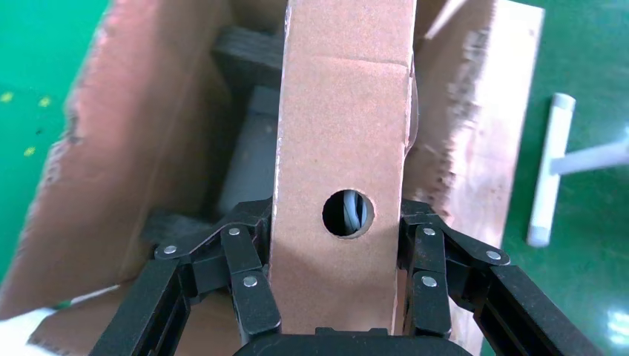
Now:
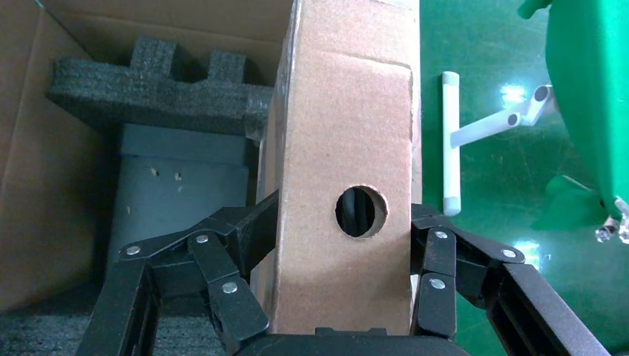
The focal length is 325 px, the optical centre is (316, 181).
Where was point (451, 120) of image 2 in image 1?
[555, 146]
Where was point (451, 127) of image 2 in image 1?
[553, 152]
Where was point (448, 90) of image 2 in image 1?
[557, 114]
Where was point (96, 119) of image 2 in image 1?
[236, 79]
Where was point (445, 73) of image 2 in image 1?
[557, 94]
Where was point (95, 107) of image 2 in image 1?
[241, 67]
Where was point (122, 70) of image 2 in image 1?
[267, 39]
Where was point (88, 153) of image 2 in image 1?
[223, 106]
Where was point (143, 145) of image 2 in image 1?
[267, 106]
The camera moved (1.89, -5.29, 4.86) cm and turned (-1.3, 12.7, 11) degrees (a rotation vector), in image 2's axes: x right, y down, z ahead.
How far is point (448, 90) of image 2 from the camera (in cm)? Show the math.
Match in image 1: (557, 114)
Lens distortion: small
Corrected for the turn = (557, 114) rotated by (1.3, -12.7, -11) degrees = (446, 81)
Parallax in y = 81 - 90 = -9 px, too small to triangulate
Depth ~ 124.9 cm
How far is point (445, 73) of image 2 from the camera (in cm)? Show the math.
Match in image 1: (557, 94)
Lens distortion: small
Corrected for the turn = (557, 94) rotated by (1.3, -12.7, -11) degrees = (443, 64)
Parallax in y = 64 - 73 = -9 px, too small to triangulate
Depth ~ 125.1 cm
